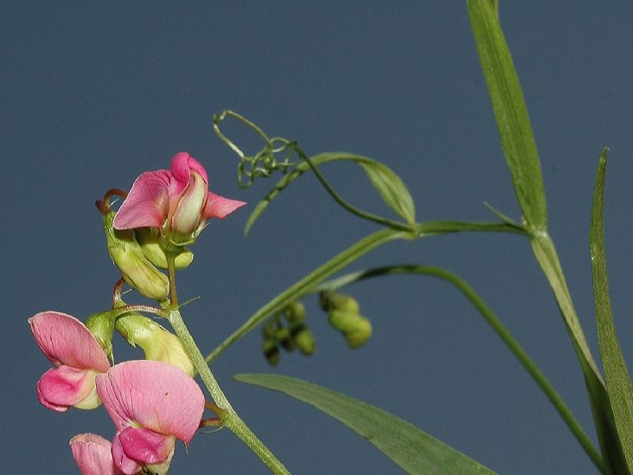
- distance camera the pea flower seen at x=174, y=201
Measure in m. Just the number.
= 0.274
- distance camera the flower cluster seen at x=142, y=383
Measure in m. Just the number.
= 0.265
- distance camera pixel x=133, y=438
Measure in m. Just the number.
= 0.264
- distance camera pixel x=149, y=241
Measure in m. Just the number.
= 0.276
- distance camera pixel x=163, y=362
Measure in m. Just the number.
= 0.269
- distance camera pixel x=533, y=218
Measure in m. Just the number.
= 0.330
